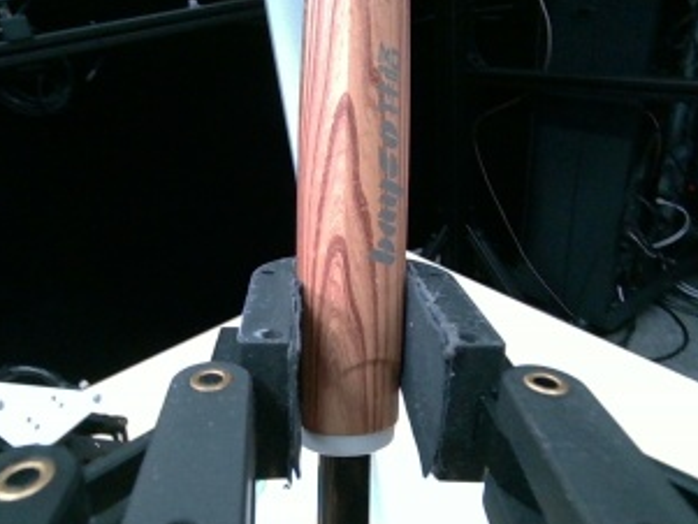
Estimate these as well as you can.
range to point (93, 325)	1143 mm
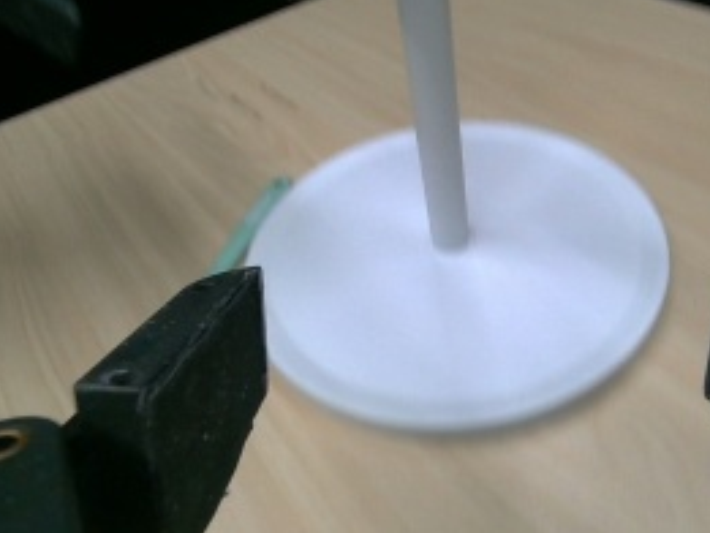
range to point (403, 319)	267 mm
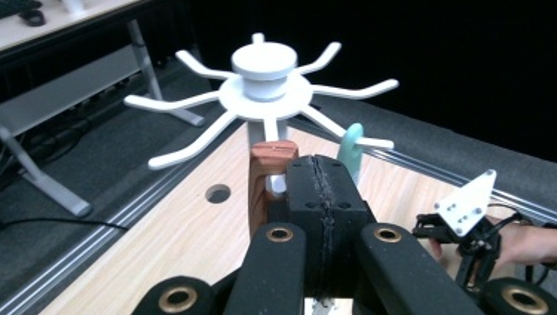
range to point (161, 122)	1910 mm
